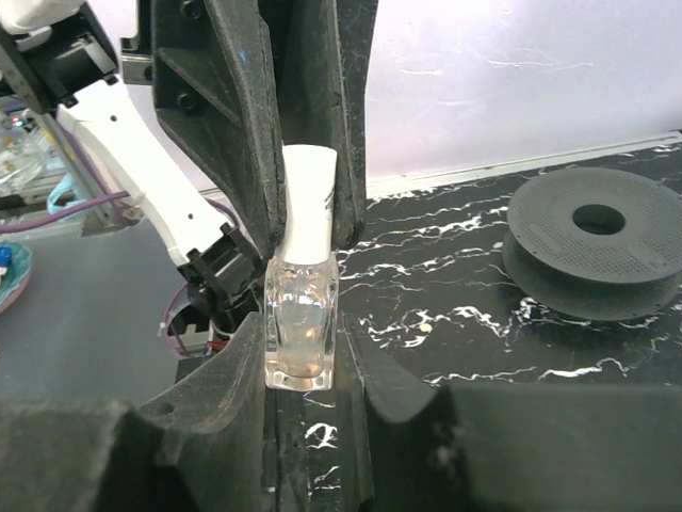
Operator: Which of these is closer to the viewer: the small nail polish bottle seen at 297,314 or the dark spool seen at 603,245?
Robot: The nearer one is the small nail polish bottle.
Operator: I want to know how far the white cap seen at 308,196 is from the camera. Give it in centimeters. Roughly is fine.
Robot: 12 centimeters from the camera.
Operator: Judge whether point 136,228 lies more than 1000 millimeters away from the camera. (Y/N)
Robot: N
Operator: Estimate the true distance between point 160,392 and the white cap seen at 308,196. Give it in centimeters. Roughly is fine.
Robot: Somewhere around 50 centimeters.
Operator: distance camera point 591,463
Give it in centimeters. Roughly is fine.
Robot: Approximately 3 centimeters.
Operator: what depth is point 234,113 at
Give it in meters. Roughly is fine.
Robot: 0.14 meters or so.
